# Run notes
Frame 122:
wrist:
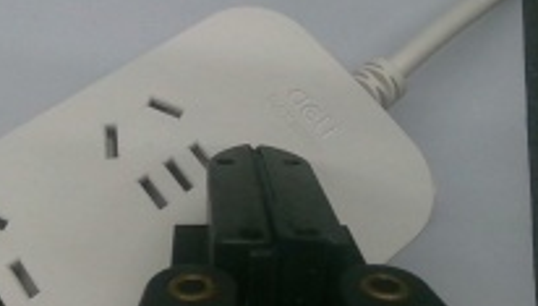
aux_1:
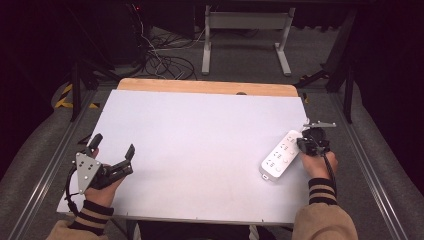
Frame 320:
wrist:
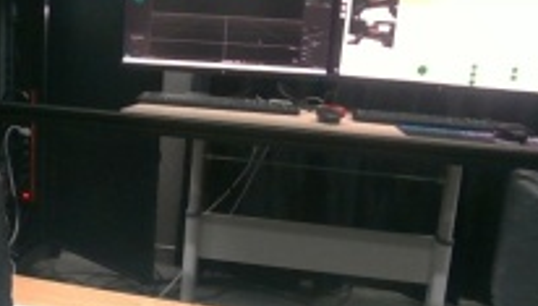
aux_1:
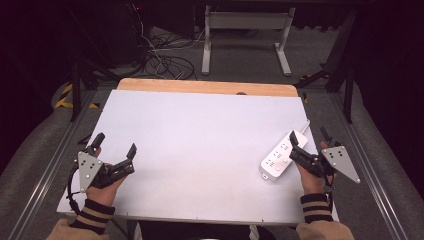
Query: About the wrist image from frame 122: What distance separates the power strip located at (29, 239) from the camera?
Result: Approximately 4.2 in.
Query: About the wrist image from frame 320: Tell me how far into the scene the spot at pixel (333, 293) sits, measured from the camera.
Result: Approximately 90.0 in.
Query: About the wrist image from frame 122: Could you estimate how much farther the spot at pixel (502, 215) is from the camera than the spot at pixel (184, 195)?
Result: Approximately 1.9 in.
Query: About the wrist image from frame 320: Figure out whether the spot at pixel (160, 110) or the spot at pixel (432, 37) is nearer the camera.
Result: The spot at pixel (160, 110).
